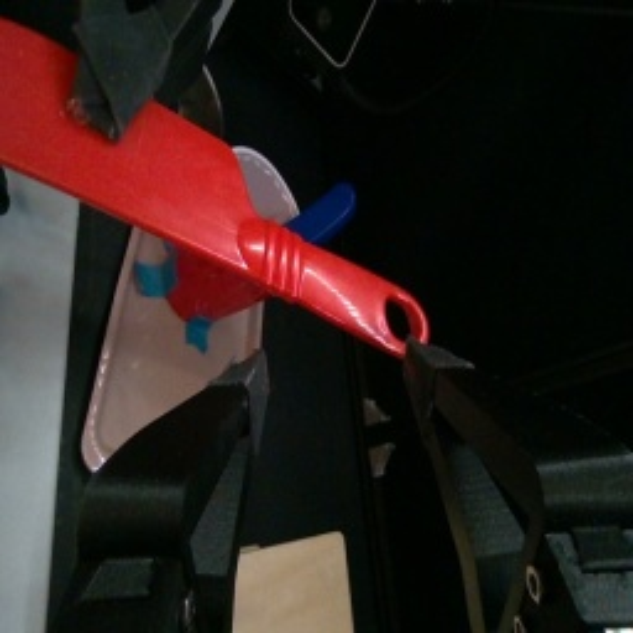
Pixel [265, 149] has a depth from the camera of 530 millimetres.
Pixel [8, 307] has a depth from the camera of 262 millimetres.
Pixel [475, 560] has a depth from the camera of 101 millimetres.
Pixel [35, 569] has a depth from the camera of 235 millimetres.
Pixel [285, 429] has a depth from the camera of 422 millimetres.
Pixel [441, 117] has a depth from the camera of 528 millimetres.
